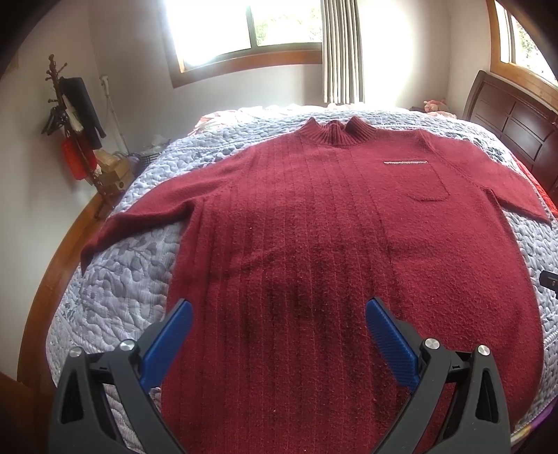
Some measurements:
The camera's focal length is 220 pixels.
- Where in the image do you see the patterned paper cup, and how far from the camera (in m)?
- I can't spot any patterned paper cup.
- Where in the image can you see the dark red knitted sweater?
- (314, 223)
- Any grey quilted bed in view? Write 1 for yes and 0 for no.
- 1
